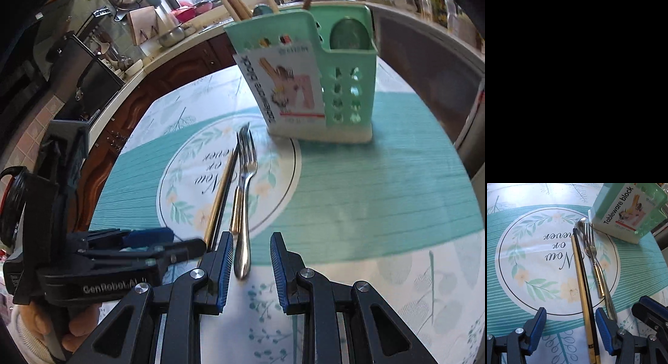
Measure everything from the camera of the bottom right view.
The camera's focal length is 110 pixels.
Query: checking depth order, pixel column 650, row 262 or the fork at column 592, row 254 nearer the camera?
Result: the fork at column 592, row 254
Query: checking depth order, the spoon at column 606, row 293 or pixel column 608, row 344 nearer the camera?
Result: pixel column 608, row 344
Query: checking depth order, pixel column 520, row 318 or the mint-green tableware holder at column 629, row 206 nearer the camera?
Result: pixel column 520, row 318
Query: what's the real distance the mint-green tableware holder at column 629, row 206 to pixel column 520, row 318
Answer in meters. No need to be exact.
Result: 0.22 meters
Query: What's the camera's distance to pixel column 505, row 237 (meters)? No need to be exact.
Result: 0.14 meters
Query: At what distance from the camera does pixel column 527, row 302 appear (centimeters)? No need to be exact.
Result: 12 centimeters
